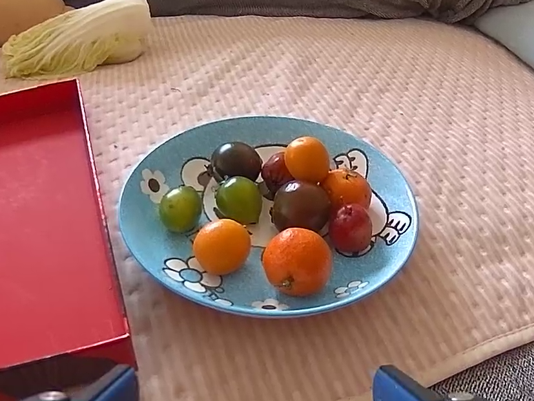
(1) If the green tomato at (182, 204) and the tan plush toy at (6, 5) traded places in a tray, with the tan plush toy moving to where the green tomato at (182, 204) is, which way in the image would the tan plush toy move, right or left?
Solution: Right
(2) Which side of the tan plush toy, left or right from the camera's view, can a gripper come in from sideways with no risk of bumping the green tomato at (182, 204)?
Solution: Left
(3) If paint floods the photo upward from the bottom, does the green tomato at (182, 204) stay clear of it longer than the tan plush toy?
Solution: No
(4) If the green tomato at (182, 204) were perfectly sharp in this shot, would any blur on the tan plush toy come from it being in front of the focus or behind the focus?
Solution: Behind the focus
